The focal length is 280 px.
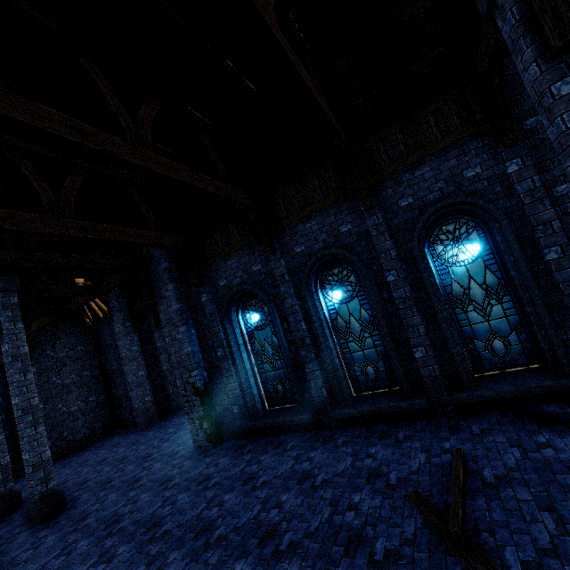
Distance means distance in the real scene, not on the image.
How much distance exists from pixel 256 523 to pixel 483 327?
6.28 m

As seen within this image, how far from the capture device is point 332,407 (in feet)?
25.6

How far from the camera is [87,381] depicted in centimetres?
1705

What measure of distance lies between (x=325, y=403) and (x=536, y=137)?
7753 millimetres

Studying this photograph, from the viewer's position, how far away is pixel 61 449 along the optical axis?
1502 centimetres

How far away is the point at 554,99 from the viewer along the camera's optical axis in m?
3.56

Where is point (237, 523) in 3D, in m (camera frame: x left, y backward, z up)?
(0.88, -5.29, -4.42)

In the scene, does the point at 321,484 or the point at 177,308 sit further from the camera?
the point at 177,308

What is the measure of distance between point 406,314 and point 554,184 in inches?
151

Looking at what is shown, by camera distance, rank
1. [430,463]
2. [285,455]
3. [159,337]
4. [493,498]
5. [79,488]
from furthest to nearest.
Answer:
1. [159,337]
2. [79,488]
3. [285,455]
4. [430,463]
5. [493,498]

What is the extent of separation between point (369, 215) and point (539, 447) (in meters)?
5.55

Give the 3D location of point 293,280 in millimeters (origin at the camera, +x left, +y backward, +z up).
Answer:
(-248, -8367, 118)

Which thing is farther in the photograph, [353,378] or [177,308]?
[177,308]

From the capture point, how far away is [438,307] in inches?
253

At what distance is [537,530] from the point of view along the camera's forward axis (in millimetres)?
3410

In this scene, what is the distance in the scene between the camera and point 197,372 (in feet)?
31.9

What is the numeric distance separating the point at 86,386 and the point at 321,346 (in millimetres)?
16310

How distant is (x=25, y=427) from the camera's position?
27.5 ft

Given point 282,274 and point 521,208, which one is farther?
point 282,274

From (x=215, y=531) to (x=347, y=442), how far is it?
3.39 m

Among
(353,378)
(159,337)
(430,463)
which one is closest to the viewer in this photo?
(430,463)

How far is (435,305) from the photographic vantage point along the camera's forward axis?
645cm

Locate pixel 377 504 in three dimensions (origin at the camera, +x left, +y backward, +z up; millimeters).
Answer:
(-1501, -4641, -3575)
